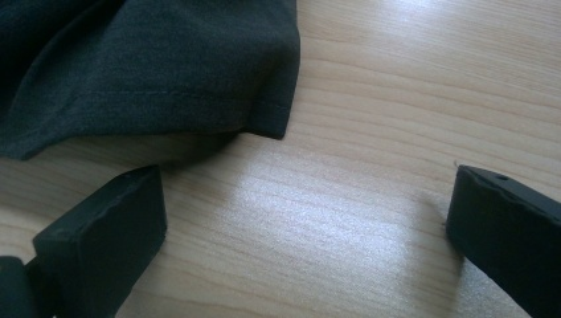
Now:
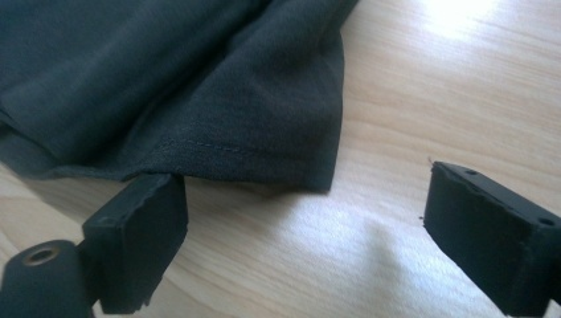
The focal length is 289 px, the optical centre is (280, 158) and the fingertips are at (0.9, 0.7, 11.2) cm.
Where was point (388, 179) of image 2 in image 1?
[352, 119]
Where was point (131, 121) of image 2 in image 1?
[25, 64]
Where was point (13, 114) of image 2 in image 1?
out of view
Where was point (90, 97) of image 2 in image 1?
out of view
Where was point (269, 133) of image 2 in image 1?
[206, 66]
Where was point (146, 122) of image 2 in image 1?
[45, 65]
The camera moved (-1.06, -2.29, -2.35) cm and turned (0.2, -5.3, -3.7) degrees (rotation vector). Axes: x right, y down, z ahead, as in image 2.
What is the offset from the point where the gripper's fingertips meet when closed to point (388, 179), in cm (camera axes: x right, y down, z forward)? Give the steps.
Match in image 1: (352, 119)
Lens distortion: small
With the camera's turn undone = (352, 119) rotated by (-0.2, 5.3, 3.7) degrees = (384, 125)
Disparity in y = 125 - 179 = -54 px
Pixels from centre = 125 - 158 = -33 px
Depth = (focal length * move down - pixels from centre * move ahead) / disparity = (289 * (-2.29) - (-33) * (-2.35)) / (-54) = (-661.81 - 77.55) / (-54) = -739.36 / (-54) = 13.7 cm
Right of the camera = (x - centre x) * depth / focal length = (388 - 280) * 13.7 / 289 = 5.1 cm
Down from the camera = (y - centre y) * depth / focal length = (179 - 158) * 13.7 / 289 = 1.0 cm
Offset = (right, down, depth) - fingertips = (5.1, 1.0, 13.7) - (0.9, 0.7, 11.2) = (4.2, 0.3, 2.5) cm
Between the fingers? no
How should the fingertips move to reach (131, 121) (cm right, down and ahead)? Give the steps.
Match in image 1: (25, 64)
Lens distortion: small
With the camera's turn undone = (25, 64) rotated by (-0.2, 5.3, 3.7) degrees = (75, 57)
Disparity in y = 57 - 121 = -64 px
Pixels from centre = 57 - 158 = -101 px
Depth = (focal length * move down - pixels from centre * move ahead) / disparity = (289 * (-2.29) - (-101) * (-2.35)) / (-64) = (-661.81 - 237.35) / (-64) = -899.16 / (-64) = 14.0 cm
Right of the camera = (x - centre x) * depth / focal length = (131 - 280) * 14.0 / 289 = -7.2 cm
Down from the camera = (y - centre y) * depth / focal length = (121 - 158) * 14.0 / 289 = -1.8 cm
Offset = (right, down, depth) - fingertips = (-7.2, -1.8, 14.0) - (0.9, 0.7, 11.2) = (-8.1, -2.5, 2.8) cm
Between the fingers? no
